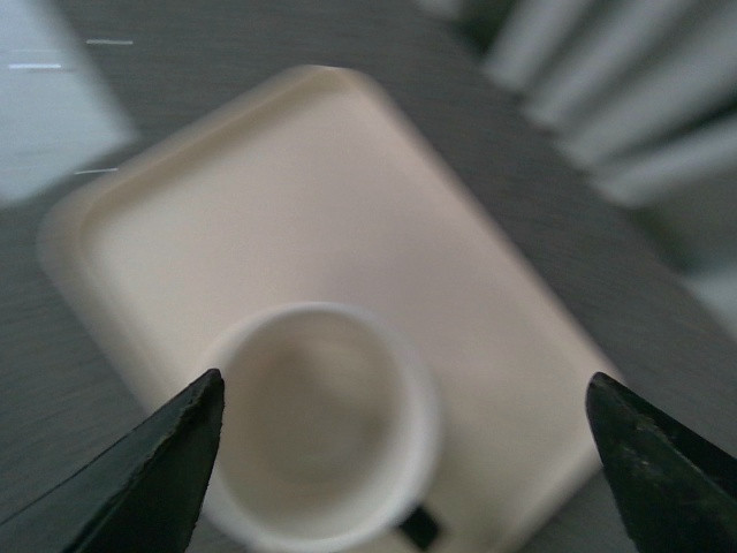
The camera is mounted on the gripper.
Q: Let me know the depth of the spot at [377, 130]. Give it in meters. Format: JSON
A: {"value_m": 0.323}
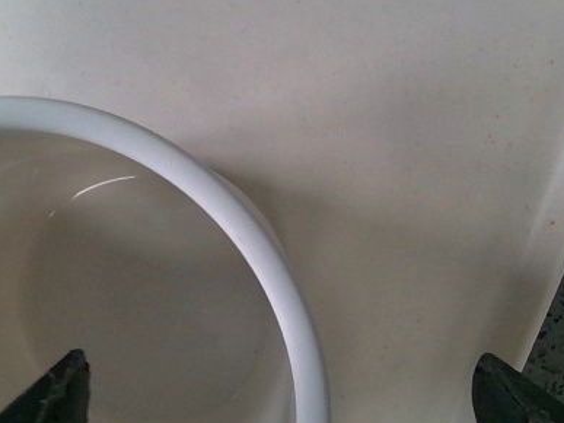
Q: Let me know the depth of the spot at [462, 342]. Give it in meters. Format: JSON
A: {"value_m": 0.167}
